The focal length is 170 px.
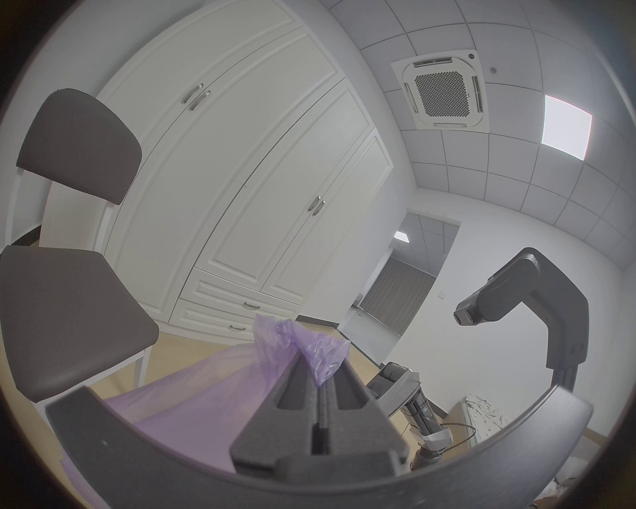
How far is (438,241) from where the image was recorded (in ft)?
12.618

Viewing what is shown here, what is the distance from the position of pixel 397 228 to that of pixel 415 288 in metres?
3.159

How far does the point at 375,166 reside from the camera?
45.22 inches

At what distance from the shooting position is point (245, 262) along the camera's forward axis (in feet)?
2.808

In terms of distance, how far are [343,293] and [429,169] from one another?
7.832ft

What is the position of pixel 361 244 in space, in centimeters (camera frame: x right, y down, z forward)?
(60.0, -15.1, 231.7)

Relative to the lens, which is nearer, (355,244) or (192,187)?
(192,187)

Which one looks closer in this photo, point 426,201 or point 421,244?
point 426,201

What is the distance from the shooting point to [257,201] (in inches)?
30.45

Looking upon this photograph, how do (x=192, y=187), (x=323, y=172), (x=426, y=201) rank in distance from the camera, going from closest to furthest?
(x=192, y=187) < (x=323, y=172) < (x=426, y=201)

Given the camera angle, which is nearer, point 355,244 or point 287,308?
point 287,308

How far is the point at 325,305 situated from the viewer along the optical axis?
2.358m

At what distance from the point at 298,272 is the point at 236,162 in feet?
2.362

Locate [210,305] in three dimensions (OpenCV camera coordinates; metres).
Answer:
(-0.569, 0.269, 0.807)

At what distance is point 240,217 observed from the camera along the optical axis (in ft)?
2.470

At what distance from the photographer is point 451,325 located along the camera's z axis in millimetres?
1712

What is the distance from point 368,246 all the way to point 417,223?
7.621 feet

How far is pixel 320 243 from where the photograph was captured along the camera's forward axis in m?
1.122

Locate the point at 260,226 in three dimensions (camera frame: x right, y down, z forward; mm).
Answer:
(-287, -143, 831)

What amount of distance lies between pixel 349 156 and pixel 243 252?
33.67 inches

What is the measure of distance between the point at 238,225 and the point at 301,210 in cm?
35.0

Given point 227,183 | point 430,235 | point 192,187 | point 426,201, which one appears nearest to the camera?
point 192,187

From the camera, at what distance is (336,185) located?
1010mm
